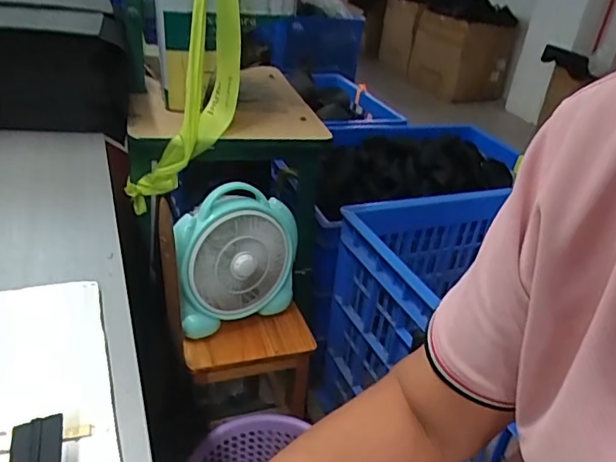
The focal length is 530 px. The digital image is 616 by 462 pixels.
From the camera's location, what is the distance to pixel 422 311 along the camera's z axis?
2.720ft

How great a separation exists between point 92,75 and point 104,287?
15.90 inches

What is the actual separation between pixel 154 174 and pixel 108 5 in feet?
1.01

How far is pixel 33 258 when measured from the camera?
1.829ft

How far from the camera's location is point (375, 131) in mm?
1676

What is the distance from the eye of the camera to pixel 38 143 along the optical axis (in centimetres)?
80.0

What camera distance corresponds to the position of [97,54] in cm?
75.3

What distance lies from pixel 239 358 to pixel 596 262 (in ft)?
2.30

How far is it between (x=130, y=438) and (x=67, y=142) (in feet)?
1.86

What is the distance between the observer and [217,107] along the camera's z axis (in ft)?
2.92

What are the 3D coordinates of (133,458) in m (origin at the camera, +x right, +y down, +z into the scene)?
(-0.121, 0.157, 0.370)

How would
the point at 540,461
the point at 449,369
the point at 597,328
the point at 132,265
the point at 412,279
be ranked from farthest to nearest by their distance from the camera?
the point at 132,265
the point at 412,279
the point at 449,369
the point at 540,461
the point at 597,328

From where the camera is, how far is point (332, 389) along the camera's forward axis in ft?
4.17

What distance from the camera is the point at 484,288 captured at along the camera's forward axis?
31.4 cm

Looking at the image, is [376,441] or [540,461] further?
[376,441]

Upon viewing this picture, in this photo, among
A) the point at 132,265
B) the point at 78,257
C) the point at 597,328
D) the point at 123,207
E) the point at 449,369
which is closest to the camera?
the point at 597,328

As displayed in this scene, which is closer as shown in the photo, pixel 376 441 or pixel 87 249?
pixel 376 441

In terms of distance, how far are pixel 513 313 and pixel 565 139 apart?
95 mm

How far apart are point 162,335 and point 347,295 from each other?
44.6 cm

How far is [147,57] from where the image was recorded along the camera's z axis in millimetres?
1134

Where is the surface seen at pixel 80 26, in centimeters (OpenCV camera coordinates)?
(-33.9, -30.4, 79.5)

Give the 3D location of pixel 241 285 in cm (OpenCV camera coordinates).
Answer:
(-11.2, 9.2, 89.6)

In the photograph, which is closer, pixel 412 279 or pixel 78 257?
pixel 78 257
